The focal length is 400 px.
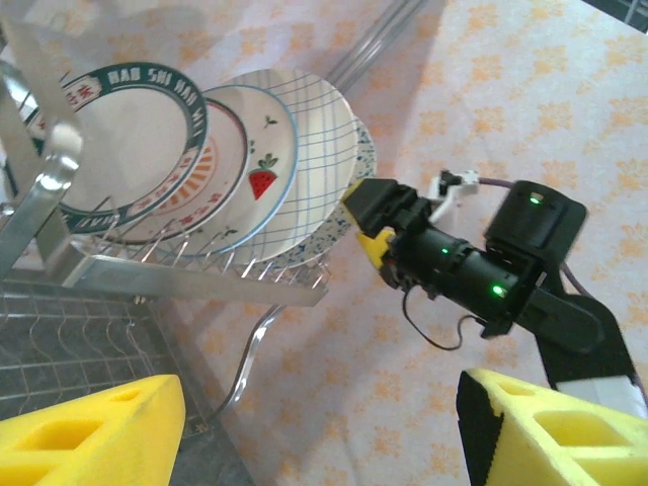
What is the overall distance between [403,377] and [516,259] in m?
0.389

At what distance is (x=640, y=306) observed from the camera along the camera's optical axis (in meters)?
0.543

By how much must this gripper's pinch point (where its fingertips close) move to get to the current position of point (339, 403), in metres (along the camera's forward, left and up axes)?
(0.621, -0.036, -0.252)

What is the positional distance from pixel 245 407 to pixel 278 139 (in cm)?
58.9

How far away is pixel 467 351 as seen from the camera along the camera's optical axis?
63.5 cm

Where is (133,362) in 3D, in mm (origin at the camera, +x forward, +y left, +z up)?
(639, 300, -192)

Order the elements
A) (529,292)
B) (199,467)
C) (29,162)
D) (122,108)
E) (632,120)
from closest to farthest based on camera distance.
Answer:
1. (29,162)
2. (529,292)
3. (122,108)
4. (632,120)
5. (199,467)

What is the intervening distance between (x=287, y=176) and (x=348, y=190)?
0.069 m

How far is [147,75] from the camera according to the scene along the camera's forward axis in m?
0.367

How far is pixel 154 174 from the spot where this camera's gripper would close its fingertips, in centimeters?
28.7

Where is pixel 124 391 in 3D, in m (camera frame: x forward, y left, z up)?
(0.082, 0.040, -0.031)

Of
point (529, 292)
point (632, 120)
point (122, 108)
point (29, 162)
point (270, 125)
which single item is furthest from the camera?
point (632, 120)

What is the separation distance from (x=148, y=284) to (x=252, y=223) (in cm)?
12.0

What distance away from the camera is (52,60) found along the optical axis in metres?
0.468

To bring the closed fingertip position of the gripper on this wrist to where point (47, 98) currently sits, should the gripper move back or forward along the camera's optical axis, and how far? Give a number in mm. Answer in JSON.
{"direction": "forward", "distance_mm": 164}

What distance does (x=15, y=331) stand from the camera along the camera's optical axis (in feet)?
1.732

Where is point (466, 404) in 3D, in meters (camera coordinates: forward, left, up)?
(0.087, -0.032, -0.035)

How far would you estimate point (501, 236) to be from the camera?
35.1cm

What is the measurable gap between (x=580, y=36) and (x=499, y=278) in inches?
19.74

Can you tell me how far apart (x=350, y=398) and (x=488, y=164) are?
0.465 m

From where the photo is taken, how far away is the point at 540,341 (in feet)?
1.046

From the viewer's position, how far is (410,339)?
67.5cm

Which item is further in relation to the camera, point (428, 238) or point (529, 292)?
point (428, 238)

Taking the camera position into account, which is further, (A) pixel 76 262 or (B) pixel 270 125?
(B) pixel 270 125

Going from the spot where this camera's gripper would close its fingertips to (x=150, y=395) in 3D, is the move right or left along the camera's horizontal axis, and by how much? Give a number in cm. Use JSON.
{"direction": "left", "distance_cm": 3.5}

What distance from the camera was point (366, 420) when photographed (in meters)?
0.691

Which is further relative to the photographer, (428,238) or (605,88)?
(605,88)
